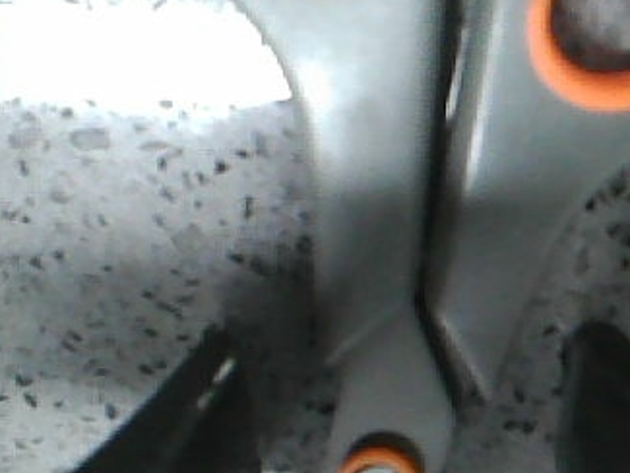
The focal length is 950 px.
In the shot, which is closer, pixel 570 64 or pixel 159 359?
pixel 570 64

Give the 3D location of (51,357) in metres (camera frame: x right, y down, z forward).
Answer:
(-0.034, 0.016, 0.133)

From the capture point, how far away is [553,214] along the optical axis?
10.7 centimetres

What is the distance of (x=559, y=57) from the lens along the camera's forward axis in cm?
10.0

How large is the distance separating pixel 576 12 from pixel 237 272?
0.054m

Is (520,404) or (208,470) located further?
(520,404)

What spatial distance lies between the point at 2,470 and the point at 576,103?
3.66 inches

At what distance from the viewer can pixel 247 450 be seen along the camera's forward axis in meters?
0.114

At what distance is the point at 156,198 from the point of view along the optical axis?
0.404 feet

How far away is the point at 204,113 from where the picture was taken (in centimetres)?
11.8

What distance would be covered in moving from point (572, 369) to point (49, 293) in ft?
0.224

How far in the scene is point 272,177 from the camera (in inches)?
4.74

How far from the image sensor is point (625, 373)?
9.9 centimetres

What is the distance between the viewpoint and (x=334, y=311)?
0.383 feet

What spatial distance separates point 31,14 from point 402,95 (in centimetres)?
4.6

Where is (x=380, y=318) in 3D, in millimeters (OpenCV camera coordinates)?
(8, 10, 116)

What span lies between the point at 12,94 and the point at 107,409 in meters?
0.044

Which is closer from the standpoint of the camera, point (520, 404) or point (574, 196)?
point (574, 196)

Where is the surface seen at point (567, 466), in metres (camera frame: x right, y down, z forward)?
(0.033, 0.030, 0.126)

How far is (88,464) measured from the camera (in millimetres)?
90
